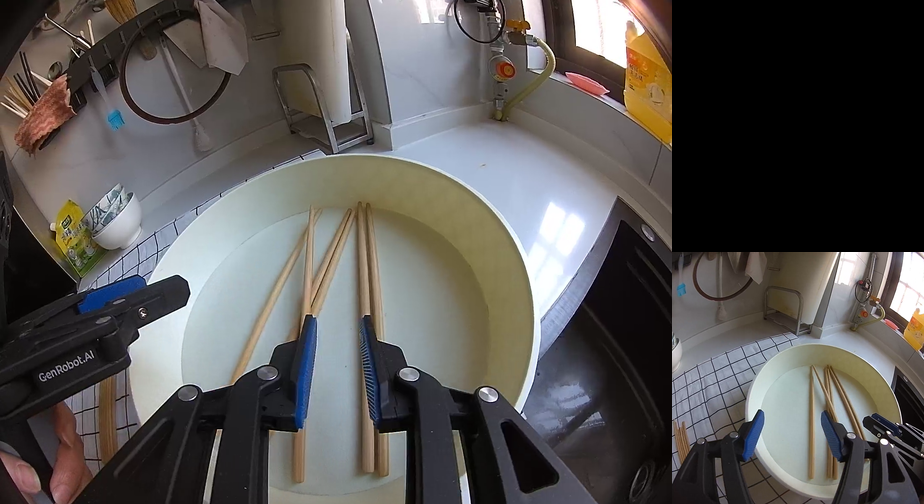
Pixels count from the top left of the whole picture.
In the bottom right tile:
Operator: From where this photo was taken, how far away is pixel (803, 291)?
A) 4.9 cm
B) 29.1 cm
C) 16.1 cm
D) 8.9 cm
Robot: B) 29.1 cm
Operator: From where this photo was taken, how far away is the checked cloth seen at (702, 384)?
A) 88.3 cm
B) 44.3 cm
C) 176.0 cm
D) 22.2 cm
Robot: D) 22.2 cm
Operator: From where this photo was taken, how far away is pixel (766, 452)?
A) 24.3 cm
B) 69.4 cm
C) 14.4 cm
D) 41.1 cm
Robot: C) 14.4 cm
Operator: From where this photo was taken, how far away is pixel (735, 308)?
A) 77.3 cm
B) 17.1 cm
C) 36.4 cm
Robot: C) 36.4 cm
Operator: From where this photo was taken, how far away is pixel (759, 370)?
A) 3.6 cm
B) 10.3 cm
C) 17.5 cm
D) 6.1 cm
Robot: C) 17.5 cm
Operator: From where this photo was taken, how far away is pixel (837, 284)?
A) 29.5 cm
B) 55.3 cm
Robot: A) 29.5 cm
